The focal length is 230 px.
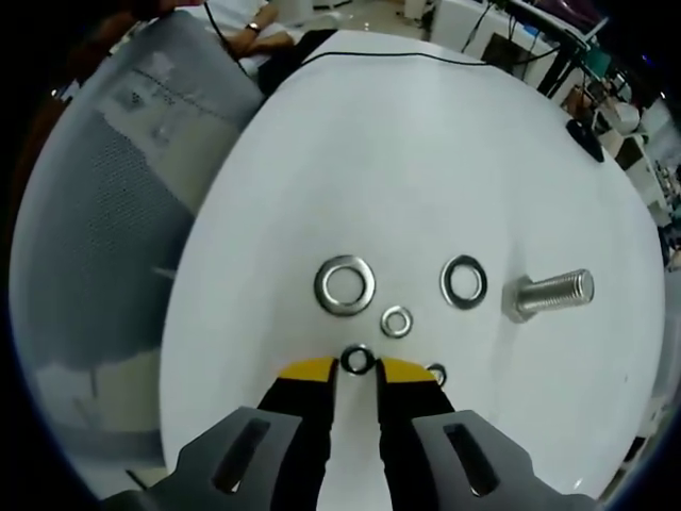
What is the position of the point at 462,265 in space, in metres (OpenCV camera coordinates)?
(0.074, 0.003, 0.133)

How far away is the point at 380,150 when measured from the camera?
156mm

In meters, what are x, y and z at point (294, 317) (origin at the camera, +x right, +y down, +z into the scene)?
(-0.032, 0.034, 0.128)

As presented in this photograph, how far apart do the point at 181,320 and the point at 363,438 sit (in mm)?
149

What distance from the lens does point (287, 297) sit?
131 mm

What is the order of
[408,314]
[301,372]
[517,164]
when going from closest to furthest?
[301,372] → [408,314] → [517,164]

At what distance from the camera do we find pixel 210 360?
0.399 ft

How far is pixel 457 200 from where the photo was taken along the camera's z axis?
14.5 cm

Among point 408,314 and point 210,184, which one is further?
point 210,184

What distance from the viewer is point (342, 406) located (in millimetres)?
115

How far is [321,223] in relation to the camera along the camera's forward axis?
14.2cm

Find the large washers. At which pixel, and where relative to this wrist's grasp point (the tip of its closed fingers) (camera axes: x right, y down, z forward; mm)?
(343, 285), offset (-7, -47, 7)

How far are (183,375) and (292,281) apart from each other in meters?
0.12

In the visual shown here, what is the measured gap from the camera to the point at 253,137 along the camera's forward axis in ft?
0.54

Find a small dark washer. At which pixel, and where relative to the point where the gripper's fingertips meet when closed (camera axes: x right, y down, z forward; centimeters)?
(359, 361), offset (0.2, -0.3, -0.4)

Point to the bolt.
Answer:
[548, 293]

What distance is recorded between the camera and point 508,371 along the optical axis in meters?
0.12

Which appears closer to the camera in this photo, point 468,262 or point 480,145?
point 468,262

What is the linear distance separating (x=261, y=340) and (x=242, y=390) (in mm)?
39

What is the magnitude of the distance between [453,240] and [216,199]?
17.7 centimetres
